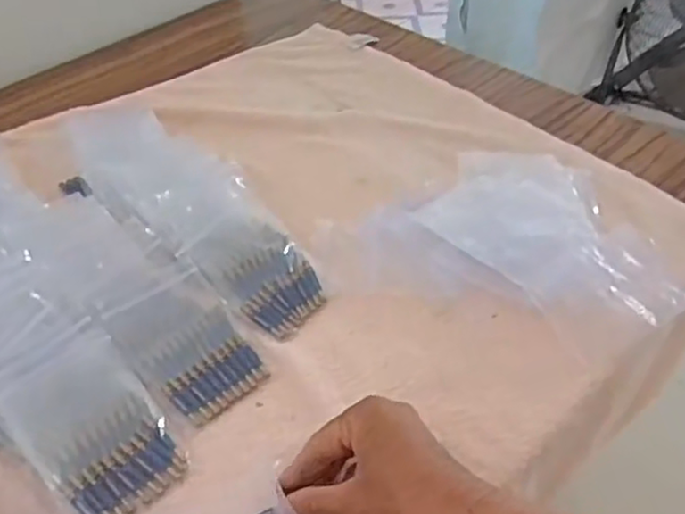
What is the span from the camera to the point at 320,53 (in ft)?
2.65

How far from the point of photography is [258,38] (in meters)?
0.86

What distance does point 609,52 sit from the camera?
2073 mm

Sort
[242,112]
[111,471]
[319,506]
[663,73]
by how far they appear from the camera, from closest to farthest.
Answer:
[319,506], [111,471], [242,112], [663,73]

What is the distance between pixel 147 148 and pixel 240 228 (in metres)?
0.12

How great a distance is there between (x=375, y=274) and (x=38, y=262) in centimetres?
24.6

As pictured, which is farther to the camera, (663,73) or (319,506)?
(663,73)

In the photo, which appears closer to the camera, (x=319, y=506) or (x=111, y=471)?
(x=319, y=506)

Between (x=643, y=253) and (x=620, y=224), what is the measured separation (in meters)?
0.04

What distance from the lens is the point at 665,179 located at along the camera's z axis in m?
0.64

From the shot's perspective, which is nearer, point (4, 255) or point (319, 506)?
point (319, 506)

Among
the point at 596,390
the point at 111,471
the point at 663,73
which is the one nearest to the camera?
the point at 111,471

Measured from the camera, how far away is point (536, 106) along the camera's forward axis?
73.0 centimetres

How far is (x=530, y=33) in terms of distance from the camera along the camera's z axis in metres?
1.74

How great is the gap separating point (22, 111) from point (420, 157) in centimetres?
44.0

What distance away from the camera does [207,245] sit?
53.9 cm

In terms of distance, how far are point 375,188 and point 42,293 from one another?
0.29 meters

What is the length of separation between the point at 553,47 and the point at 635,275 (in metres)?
1.71

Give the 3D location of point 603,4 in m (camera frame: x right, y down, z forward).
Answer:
(0.745, -0.722, 1.979)

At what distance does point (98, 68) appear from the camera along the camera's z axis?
0.83 m

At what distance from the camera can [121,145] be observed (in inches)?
23.87

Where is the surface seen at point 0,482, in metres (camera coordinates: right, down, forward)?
(-0.211, 0.139, 0.427)

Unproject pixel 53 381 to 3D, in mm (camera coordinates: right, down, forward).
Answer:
(-185, 79, 442)
